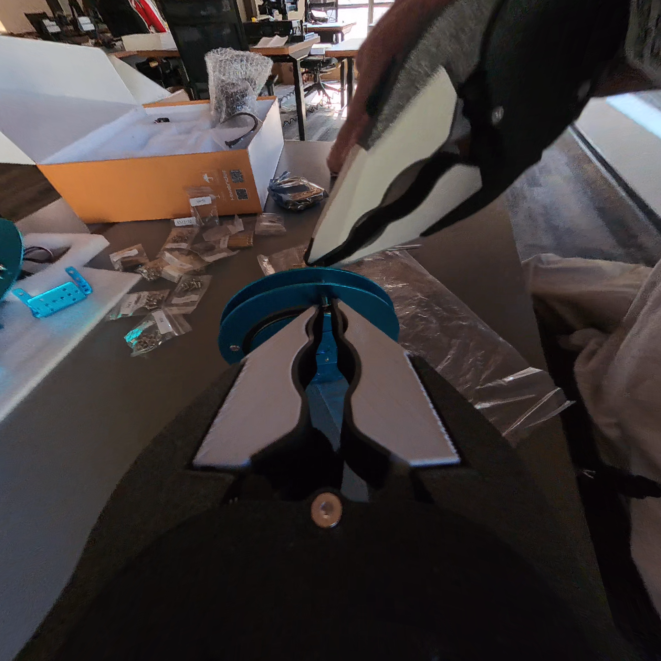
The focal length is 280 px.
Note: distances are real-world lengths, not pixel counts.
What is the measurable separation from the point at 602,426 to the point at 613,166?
2.95 m

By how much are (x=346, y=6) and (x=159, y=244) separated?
6.45 m

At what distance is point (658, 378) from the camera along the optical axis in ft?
0.74

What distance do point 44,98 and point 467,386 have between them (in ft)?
2.94

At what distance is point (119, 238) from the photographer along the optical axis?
404mm

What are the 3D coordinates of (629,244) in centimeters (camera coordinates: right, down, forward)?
(167.9, -48.0, 155.6)

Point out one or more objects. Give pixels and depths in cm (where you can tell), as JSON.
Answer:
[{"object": "pale sleeve", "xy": [608, 339]}, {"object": "blue disc assembly", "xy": [282, 300], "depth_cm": 14.9}, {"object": "open orange box", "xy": [150, 186], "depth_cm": 39.4}, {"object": "clear plastic sheet", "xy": [458, 343]}, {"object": "blue perforated bracket", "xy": [53, 293], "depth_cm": 29.1}]

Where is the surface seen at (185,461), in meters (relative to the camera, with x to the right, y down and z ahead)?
(-0.033, 0.030, 0.063)

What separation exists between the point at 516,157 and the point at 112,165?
18.57 inches

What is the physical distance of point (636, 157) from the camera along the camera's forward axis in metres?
1.93

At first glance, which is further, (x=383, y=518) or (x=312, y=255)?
(x=312, y=255)

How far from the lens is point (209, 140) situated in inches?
18.96

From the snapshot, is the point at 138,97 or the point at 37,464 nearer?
the point at 37,464

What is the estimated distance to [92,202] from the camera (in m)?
0.41

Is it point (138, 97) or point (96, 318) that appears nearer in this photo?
point (96, 318)

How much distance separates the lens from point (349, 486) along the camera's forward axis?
0.19 metres

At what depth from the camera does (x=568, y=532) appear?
0.17 metres

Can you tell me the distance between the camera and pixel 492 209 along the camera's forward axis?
0.41 metres
